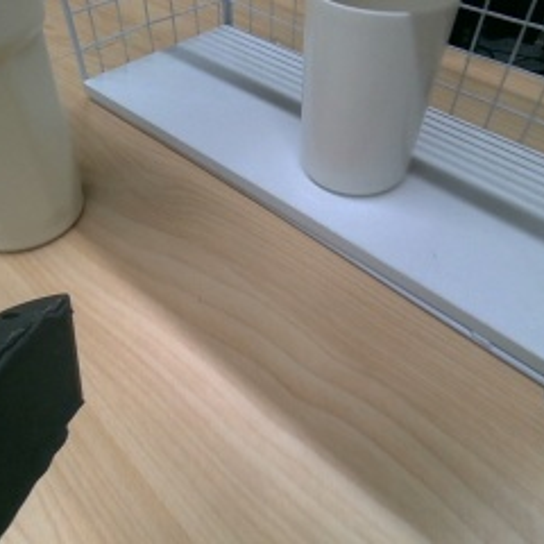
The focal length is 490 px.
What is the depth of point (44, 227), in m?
0.27
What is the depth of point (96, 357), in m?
0.23
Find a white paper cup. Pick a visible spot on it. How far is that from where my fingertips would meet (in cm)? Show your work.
Where the fingertips would meet: at (307, 300), depth ≈ 11.2 cm
White paper cup: at (375, 39), depth ≈ 21.3 cm
Ahead = object depth - fingertip depth = 21.3 - 11.2 = 10.1 cm
Right of the fingertips ≈ 3.7 cm
Down from the fingertips ≈ -10.7 cm
Distance = sqrt(ahead^2 + right^2 + down^2) = sqrt(10.1^2 + 3.7^2 + (-10.7)^2) = 15.2 cm
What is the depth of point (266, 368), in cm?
22.8
